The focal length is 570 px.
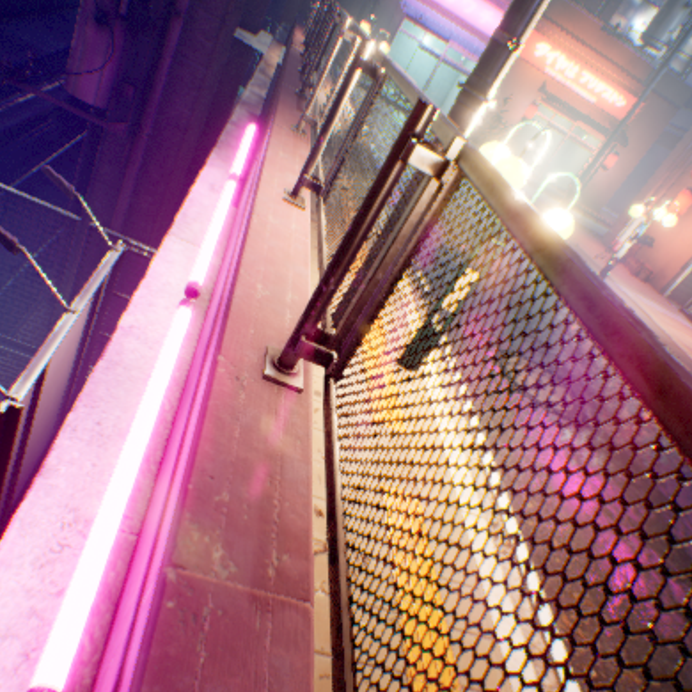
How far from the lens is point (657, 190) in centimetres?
2045

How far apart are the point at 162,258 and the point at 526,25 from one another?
10.1 ft

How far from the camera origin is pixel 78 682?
2096 millimetres

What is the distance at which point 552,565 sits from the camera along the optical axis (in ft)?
15.2

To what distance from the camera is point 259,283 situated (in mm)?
3335

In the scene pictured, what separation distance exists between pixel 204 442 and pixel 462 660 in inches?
83.9

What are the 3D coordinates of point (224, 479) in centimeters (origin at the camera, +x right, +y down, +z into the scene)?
(-43, 48, 198)

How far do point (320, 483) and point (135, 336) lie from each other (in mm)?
1546

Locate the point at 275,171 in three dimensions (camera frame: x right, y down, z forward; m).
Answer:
(-0.65, -1.57, 5.27)

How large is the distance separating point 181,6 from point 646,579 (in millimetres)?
9246

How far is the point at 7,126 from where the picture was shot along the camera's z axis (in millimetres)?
19767

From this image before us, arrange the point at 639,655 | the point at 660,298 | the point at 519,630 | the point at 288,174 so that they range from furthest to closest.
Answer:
the point at 660,298 > the point at 288,174 > the point at 639,655 > the point at 519,630

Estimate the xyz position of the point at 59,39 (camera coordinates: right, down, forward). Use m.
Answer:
(-15.21, -16.06, 30.71)

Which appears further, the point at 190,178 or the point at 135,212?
the point at 190,178

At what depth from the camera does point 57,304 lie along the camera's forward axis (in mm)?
7903

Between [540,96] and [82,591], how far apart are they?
31.4m

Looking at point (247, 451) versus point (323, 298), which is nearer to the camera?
point (247, 451)

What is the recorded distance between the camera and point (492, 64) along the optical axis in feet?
12.8

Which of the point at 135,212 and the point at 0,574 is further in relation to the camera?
the point at 135,212

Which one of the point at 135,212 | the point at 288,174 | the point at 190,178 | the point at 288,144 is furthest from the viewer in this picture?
the point at 190,178

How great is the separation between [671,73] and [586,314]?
33.2m

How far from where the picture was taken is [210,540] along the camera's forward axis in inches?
68.8

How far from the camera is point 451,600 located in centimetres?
347
